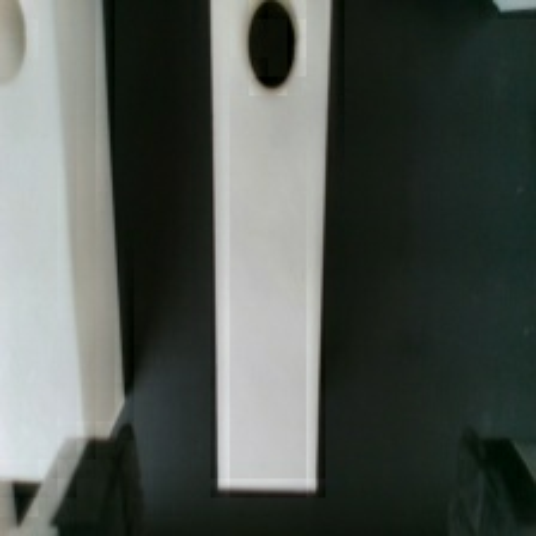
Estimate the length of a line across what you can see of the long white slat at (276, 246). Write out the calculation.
Physical size ≈ 3.0 cm
Opposite edges: (216, 246), (321, 246)
Apparent size = 321 - 216 = 105 px
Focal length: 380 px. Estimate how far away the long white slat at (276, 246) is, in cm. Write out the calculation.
Depth = focal length · physical size / apparent size = 380 · 3.0 / 105 = 10.9 cm
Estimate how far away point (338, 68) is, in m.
0.126
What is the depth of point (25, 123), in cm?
10.2
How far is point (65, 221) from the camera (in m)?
0.106
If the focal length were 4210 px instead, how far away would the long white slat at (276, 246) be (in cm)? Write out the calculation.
Depth = focal length · physical size / apparent size = 4210 · 3.0 / 105 = 120.3 cm
